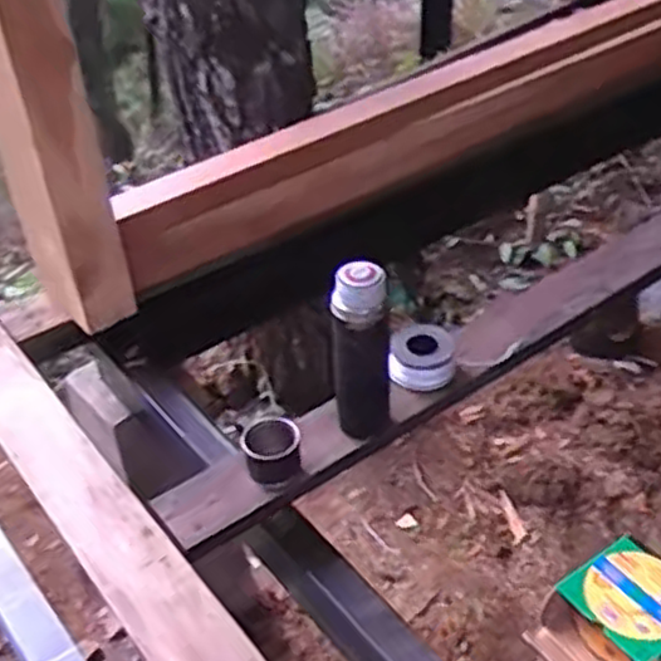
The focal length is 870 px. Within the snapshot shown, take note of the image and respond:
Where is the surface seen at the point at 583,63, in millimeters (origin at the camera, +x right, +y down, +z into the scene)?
(501, -527, 1723)

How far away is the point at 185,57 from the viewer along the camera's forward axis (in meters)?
1.760

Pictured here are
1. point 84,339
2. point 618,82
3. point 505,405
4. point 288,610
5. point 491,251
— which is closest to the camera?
point 84,339

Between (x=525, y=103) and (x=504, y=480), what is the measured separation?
2.783 ft

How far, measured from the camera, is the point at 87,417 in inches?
55.12

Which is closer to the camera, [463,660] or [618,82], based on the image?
[463,660]

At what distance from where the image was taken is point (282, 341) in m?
2.192

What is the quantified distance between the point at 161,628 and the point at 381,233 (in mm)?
913

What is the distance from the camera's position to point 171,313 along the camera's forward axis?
4.534 feet

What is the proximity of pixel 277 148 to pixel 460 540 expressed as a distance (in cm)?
97.6

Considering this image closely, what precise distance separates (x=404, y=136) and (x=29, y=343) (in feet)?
2.205

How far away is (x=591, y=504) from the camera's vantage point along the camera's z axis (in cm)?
190.7

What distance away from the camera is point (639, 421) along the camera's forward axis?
208.3 cm

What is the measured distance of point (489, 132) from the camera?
1.601 m

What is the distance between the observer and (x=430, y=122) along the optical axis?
1476mm

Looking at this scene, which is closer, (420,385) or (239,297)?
(420,385)

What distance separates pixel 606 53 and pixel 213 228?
0.958 meters

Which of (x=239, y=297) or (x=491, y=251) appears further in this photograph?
(x=491, y=251)

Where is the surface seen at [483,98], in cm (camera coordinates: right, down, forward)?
(26.9, -40.7, 153.8)

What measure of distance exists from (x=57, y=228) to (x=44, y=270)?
8.5 cm

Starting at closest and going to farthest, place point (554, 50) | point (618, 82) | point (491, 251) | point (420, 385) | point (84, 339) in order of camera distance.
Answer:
point (420, 385), point (84, 339), point (554, 50), point (618, 82), point (491, 251)

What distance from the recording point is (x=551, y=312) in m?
1.276

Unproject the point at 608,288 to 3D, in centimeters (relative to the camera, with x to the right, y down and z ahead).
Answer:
(42.4, -6.4, 131.9)
